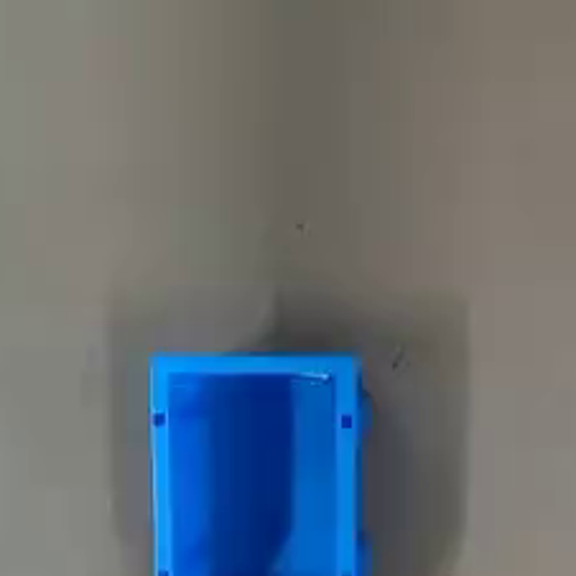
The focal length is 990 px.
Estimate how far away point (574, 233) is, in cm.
58.8
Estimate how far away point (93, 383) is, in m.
0.616
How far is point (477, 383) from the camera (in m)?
0.602
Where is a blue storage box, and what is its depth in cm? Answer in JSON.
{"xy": [256, 434], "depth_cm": 61.2}
